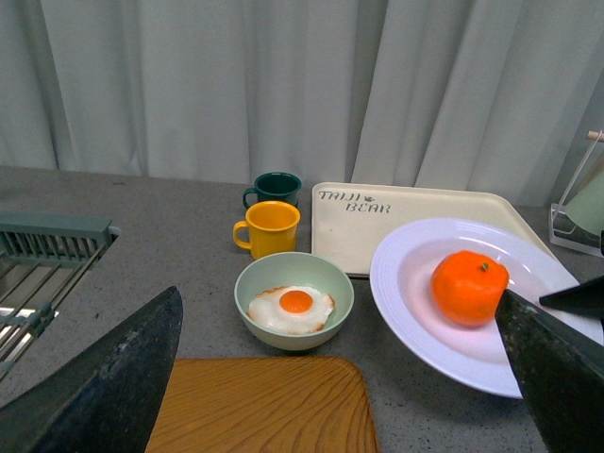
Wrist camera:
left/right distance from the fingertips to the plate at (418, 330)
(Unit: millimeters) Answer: Right: 95 millimeters
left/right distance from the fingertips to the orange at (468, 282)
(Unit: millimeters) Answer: Right: 154 millimeters
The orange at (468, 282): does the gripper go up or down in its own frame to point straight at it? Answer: Down
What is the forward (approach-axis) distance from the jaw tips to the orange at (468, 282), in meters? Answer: Approximately 0.214 meters
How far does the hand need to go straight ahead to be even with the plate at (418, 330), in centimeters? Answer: Approximately 16.9 centimeters
